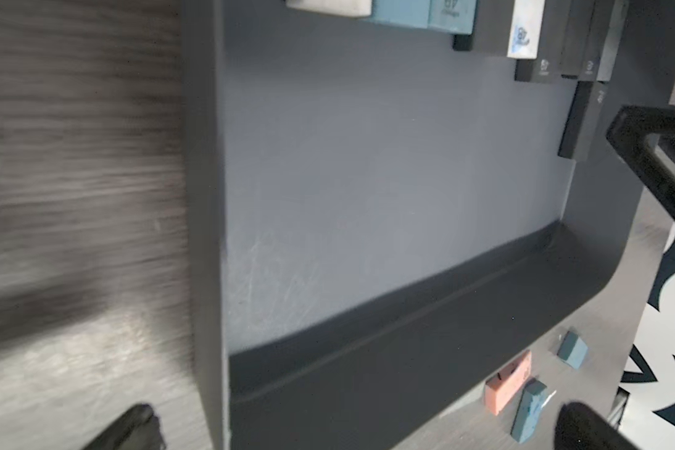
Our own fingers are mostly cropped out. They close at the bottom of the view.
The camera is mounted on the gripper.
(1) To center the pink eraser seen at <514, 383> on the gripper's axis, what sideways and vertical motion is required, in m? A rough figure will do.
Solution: right 0.12 and down 0.16
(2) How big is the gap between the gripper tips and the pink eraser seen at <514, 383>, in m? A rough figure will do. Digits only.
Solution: 0.25
